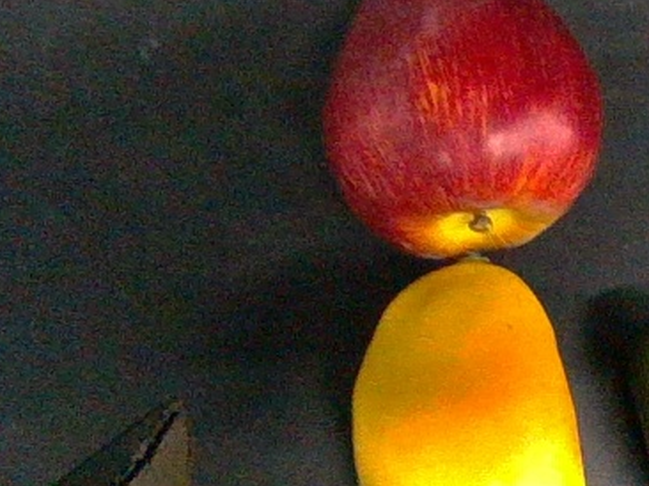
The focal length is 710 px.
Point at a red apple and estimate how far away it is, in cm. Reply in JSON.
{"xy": [461, 107], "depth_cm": 16.9}
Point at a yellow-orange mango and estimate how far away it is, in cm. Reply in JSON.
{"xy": [472, 481], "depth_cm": 16.5}
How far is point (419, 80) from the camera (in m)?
0.172
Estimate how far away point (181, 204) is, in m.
0.226
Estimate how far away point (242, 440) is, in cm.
21.1
